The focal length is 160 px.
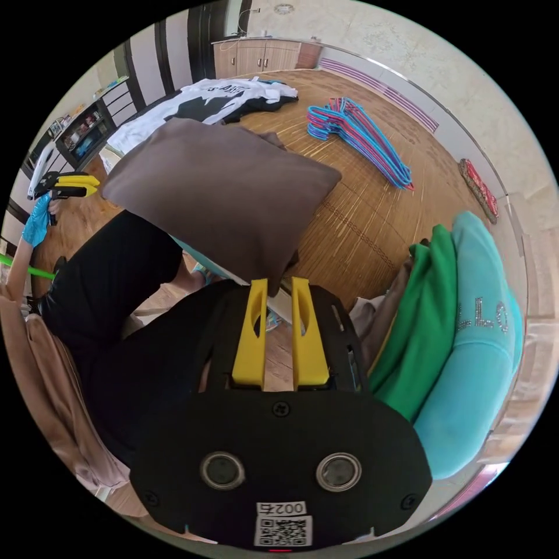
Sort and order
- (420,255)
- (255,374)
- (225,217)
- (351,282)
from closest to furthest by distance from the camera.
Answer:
(255,374) < (420,255) < (225,217) < (351,282)

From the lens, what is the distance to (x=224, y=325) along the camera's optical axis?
7.9cm

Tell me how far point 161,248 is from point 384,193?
608mm

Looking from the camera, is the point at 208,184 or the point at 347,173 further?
the point at 347,173

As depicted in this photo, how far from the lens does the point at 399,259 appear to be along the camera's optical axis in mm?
330

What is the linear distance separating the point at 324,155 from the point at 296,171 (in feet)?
0.537

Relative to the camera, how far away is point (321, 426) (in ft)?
0.126

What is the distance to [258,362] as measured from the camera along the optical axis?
64 mm

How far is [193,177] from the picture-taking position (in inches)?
9.88

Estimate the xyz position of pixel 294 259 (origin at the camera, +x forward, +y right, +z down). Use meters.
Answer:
(0.274, 0.022, -0.038)

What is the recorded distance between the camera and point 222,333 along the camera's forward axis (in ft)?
0.246

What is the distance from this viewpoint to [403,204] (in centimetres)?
37.2

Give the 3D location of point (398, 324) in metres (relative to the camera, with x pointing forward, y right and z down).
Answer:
(0.140, 0.122, 0.044)

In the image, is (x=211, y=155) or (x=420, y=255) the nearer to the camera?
(x=420, y=255)

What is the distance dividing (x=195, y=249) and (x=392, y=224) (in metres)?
0.445

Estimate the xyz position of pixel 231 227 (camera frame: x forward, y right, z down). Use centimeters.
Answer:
(24.5, -8.0, -8.8)

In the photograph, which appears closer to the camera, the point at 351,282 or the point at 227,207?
the point at 227,207

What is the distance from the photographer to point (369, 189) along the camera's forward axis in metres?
0.355

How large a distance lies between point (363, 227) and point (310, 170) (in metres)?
0.167

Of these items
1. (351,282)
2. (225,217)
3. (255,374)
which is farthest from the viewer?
(351,282)

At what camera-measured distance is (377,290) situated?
0.305m

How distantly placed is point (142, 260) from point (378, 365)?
435 mm

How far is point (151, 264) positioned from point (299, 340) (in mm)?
392
